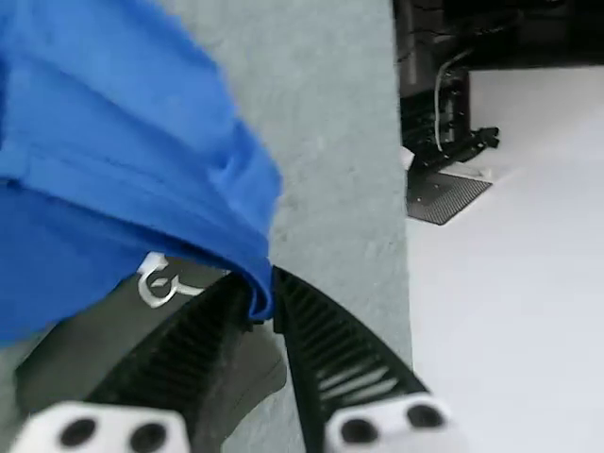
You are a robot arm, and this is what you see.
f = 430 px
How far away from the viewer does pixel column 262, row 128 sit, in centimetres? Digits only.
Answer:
33.7
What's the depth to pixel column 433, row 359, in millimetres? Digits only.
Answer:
726
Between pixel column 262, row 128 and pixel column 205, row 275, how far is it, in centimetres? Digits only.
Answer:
12.1
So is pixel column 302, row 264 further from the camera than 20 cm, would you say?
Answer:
Yes.
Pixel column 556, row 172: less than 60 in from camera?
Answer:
Yes.
